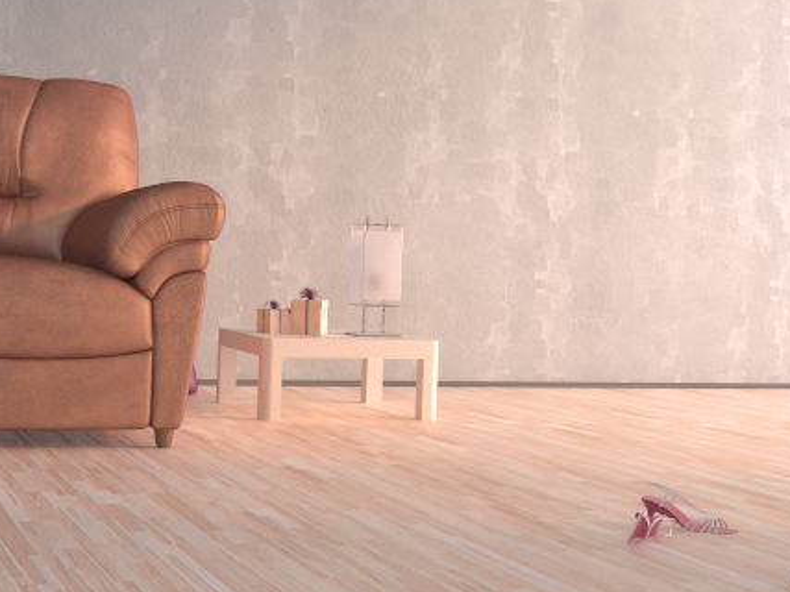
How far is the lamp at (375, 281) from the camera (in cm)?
506.6
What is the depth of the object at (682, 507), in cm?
312.7
